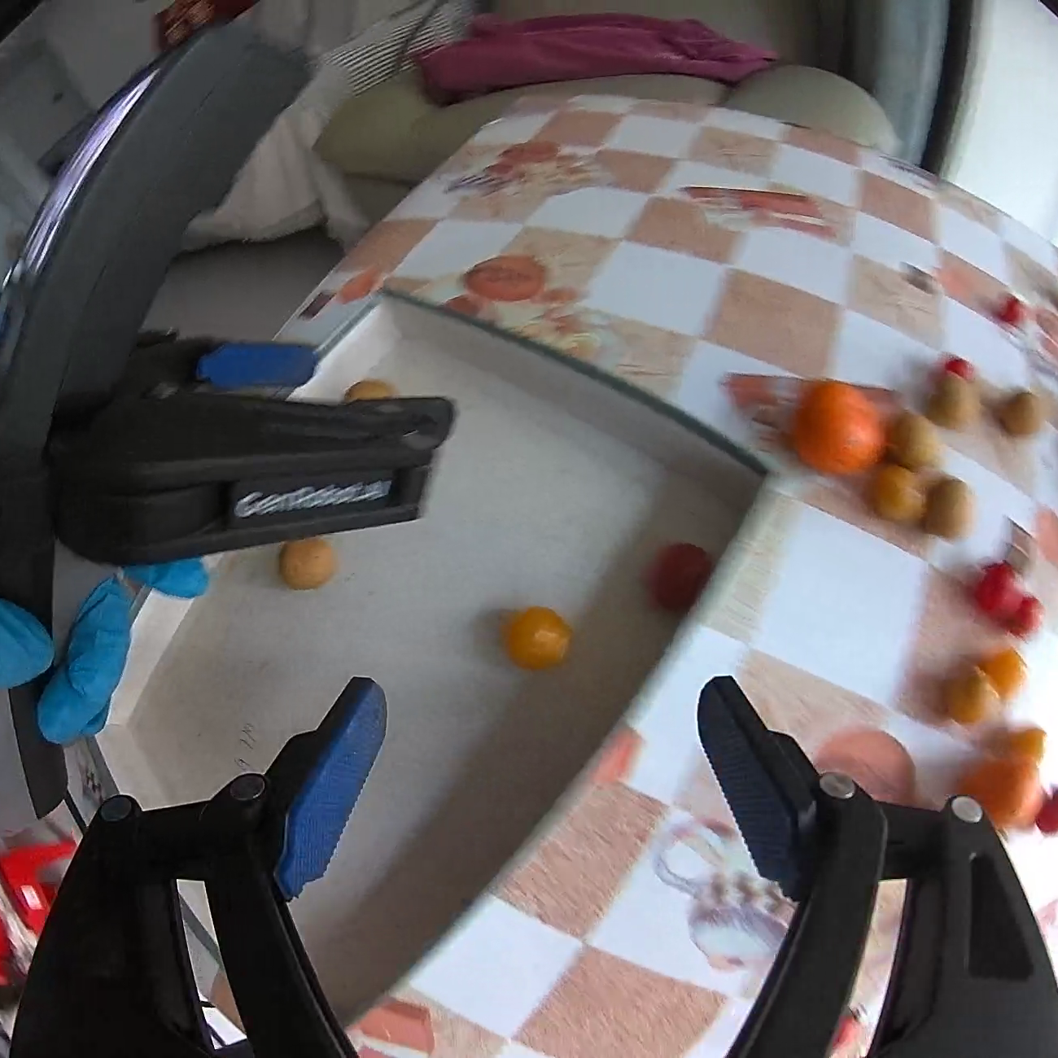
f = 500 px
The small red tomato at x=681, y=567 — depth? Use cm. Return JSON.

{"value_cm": 17.9}

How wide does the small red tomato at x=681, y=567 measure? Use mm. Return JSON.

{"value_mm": 21}

